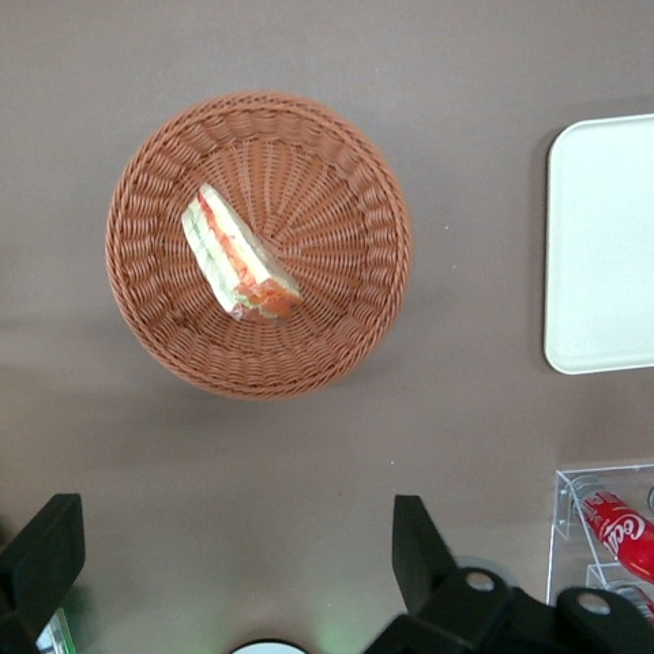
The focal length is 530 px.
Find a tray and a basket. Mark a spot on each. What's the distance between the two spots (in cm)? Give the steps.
Tray: pixel (631, 244), depth ≈ 55.5 cm
Basket: pixel (147, 314), depth ≈ 53.8 cm
Difference across the image ≈ 51.2 cm
Depth difference = 55.5 − 53.8 = 1.7 cm
Straight-line distance = √(difference across the image² + depth difference²) = √(51.2² + 1.7²) = 51.2 cm
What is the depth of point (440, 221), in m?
0.552
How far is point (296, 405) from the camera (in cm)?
60.5
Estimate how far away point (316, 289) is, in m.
0.556
